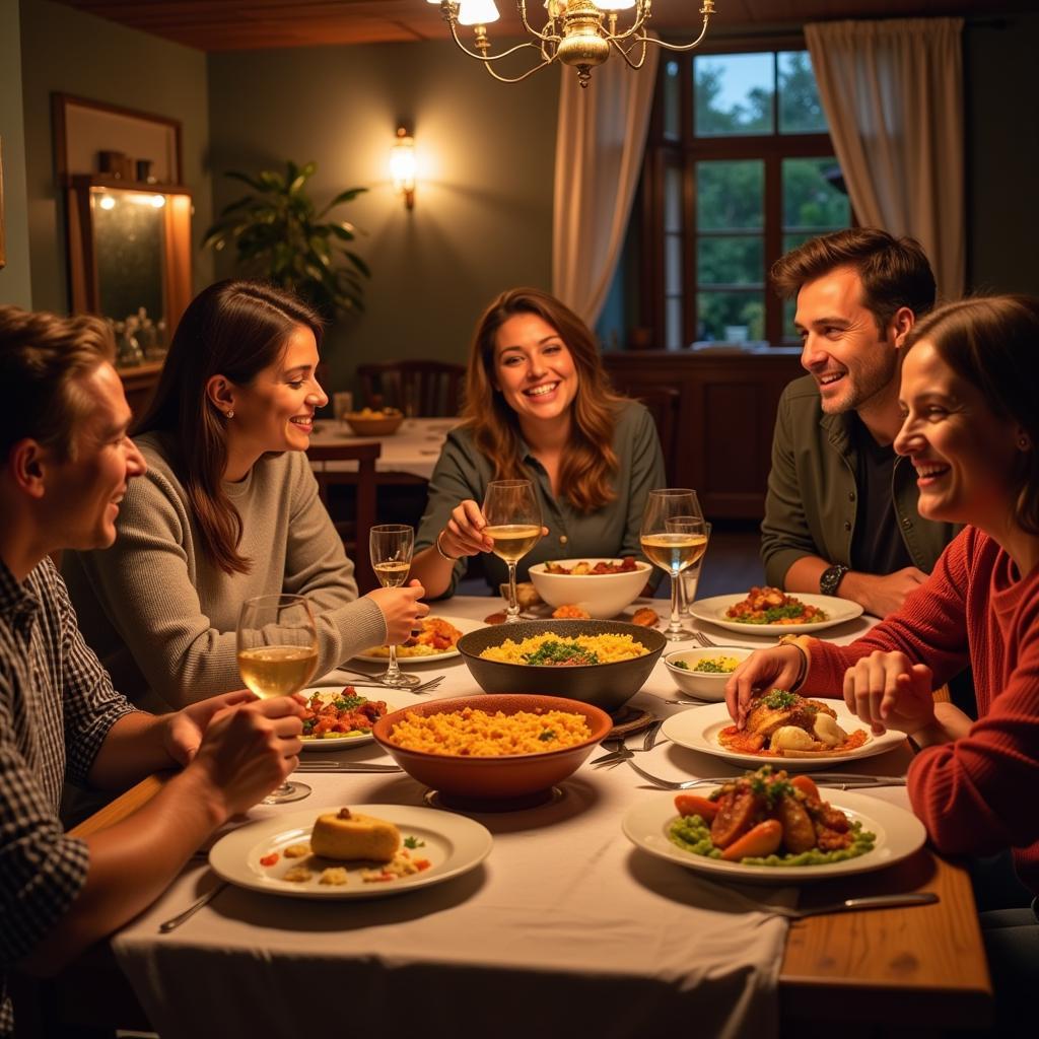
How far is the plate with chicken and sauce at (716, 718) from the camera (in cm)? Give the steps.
Opposite edges: (670, 742), (900, 733)
Real span ≈ 28.5 cm
Apparent span = √((900 - 670)² + (742 - 733)²) = 230 px
Focal length ≈ 1310 px
Distance = focal length · real span / apparent span = 1310 · 28.5 / 230 = 162.3 cm
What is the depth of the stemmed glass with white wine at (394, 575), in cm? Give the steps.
Opposite edges: (390, 524), (397, 688)
Real span ≈ 25.7 cm
Apparent span = √((397 - 390)² + (688 - 524)²) = 164 px
Distance = focal length · real span / apparent span = 1310 · 25.7 / 164 = 205.3 cm
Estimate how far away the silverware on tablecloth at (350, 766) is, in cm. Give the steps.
Opposite edges: (297, 767), (400, 768)
Real span ≈ 13.0 cm
Apparent span = √((400 - 297)² + (768 - 767)²) = 103 px
Distance = focal length · real span / apparent span = 1310 · 13.0 / 103 = 165.3 cm
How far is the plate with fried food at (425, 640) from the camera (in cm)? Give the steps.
Opposite edges: (356, 659), (482, 622)
Real span ≈ 21.8 cm
Apparent span = √((482 - 356)² + (659 - 622)²) = 131 px
Distance = focal length · real span / apparent span = 1310 · 21.8 / 131 = 218.0 cm
